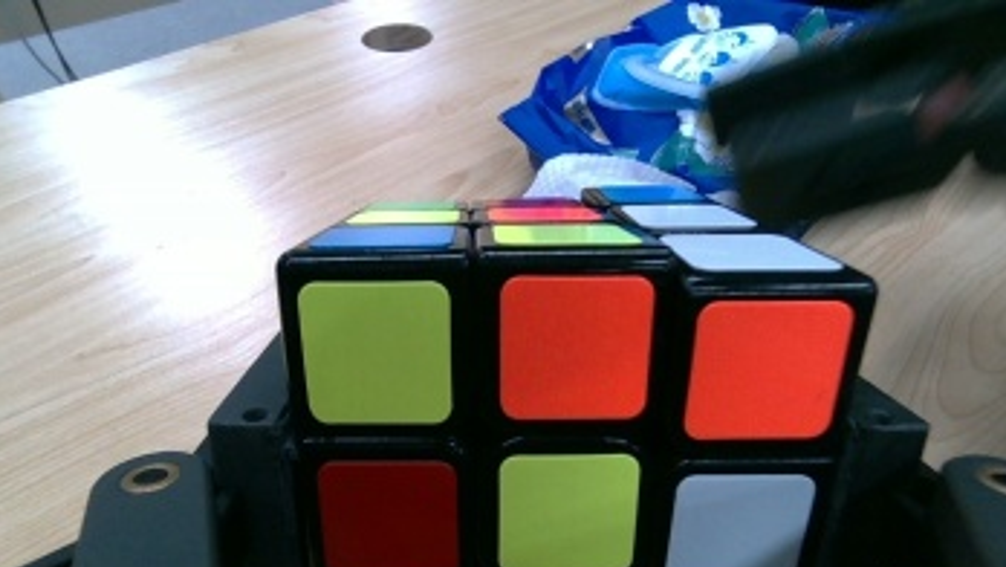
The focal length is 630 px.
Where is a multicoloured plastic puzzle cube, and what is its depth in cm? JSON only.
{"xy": [573, 371], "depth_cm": 6.8}
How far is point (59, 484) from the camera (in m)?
0.20
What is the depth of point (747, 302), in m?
0.06
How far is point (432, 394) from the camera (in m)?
0.07
